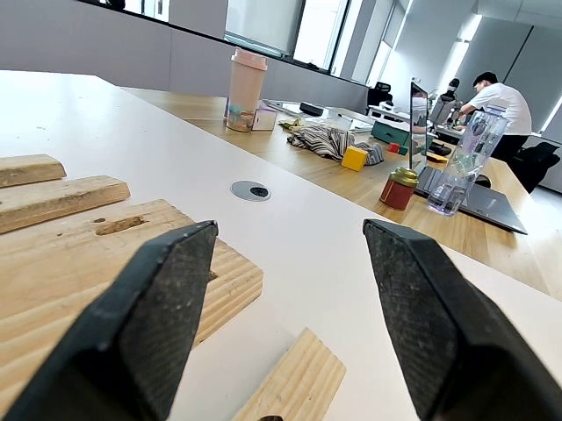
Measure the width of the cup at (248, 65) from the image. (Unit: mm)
71

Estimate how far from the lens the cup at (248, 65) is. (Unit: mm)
615

